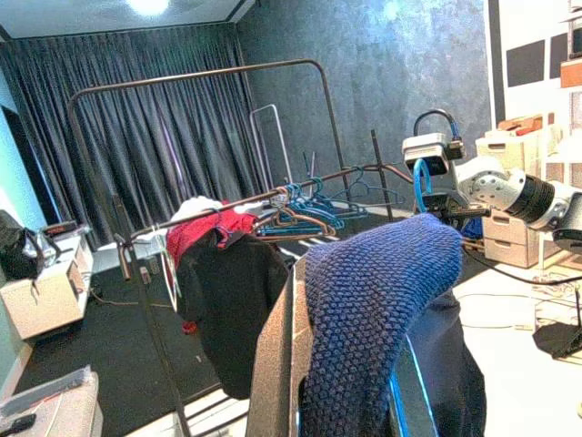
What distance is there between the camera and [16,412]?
3.334 ft

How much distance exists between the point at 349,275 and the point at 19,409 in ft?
4.401

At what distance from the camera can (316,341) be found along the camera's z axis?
68 millimetres

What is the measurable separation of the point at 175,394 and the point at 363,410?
112.3 centimetres

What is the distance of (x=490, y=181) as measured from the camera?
0.470 meters

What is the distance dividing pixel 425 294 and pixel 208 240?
41.22 inches

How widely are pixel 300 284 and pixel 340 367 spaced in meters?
0.020

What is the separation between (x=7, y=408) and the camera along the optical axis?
103.3cm

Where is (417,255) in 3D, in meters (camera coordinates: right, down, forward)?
(0.027, 0.008, 0.079)

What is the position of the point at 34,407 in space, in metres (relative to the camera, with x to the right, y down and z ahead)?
(-0.730, 0.534, 1.023)

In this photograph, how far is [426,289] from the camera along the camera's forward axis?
0.244ft

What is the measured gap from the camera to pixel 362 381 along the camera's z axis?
6.4 centimetres

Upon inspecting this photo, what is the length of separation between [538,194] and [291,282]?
502mm

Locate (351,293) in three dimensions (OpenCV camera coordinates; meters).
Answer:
(0.011, 0.015, 0.072)

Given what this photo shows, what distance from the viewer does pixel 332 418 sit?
0.063 meters

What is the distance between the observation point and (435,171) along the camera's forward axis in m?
0.443

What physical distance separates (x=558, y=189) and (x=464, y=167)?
12.1 cm

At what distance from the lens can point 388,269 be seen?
0.247 ft
